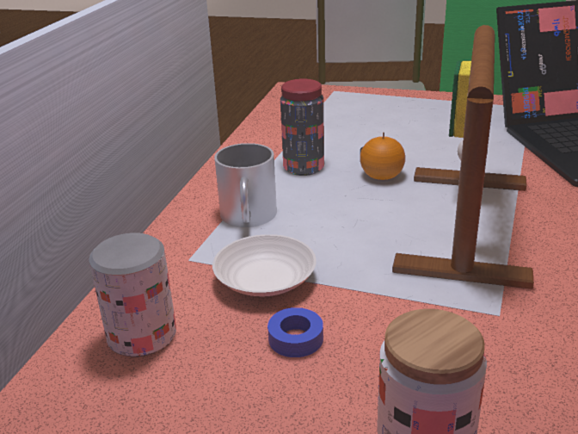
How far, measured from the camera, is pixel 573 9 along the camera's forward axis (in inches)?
45.53

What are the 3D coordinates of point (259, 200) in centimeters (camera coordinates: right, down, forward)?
(-4.0, -2.2, 90.5)

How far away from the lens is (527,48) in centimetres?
115.0

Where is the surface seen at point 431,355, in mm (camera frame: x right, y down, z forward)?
(110, 107, 525)

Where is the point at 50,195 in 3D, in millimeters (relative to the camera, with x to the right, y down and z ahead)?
(-338, -30, 961)

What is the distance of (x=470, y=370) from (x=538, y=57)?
799mm

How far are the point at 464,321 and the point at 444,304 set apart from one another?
0.665 ft

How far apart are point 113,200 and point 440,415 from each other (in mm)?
754

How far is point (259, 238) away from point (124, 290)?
0.767ft

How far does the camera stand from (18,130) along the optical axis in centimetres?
88.0

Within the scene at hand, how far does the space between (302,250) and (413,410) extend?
32.8 cm

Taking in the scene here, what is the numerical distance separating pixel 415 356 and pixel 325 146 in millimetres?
657

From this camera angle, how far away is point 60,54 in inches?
37.36

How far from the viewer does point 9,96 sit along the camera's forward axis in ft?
2.807

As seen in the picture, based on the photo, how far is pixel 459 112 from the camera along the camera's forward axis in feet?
2.907

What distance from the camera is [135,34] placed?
3.746 ft

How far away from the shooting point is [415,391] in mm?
521

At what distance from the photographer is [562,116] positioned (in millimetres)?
1173
